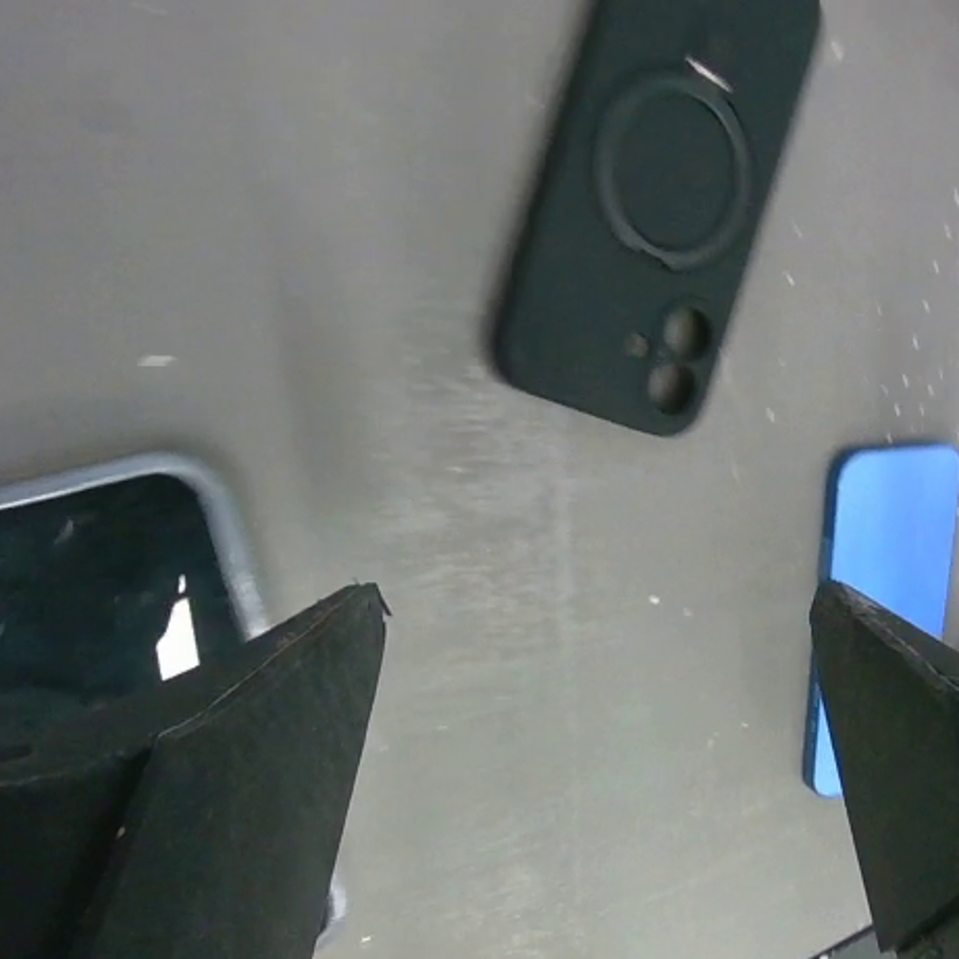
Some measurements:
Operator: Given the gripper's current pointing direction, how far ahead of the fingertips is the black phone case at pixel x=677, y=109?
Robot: 16.1 centimeters
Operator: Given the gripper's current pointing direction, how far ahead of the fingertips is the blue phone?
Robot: 12.3 centimeters
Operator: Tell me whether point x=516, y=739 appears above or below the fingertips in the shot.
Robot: below
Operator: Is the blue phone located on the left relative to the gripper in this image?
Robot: no
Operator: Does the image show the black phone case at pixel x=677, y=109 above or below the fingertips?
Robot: above
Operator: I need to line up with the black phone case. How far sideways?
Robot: 2.3 centimeters right
